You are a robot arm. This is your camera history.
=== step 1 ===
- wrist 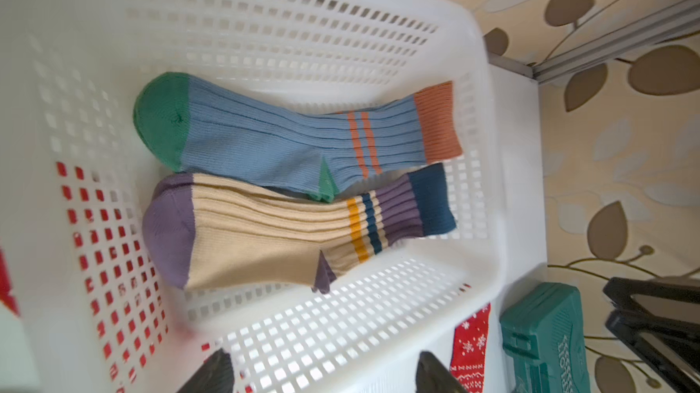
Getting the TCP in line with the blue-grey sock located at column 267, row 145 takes 1.9 in to the left and 1.4 in up.
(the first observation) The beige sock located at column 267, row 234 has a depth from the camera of 9.2 in.
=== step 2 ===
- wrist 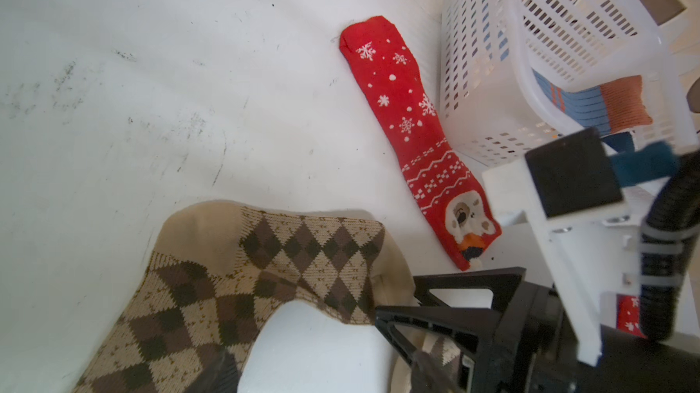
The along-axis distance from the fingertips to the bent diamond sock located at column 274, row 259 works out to 3.4 in.
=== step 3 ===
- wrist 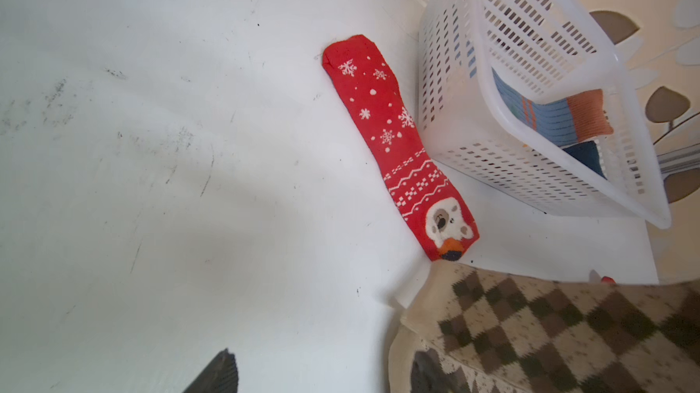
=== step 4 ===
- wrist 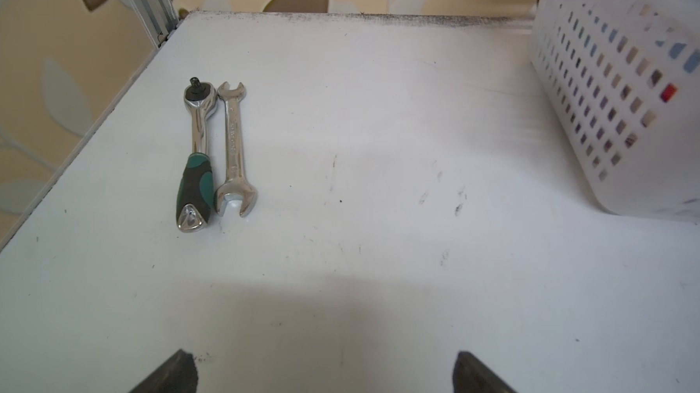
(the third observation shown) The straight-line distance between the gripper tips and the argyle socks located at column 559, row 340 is 5.7 in.
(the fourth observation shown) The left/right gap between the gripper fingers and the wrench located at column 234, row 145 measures 2.9 in to the left.
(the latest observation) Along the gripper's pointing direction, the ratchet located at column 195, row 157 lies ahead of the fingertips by 5.6 in.
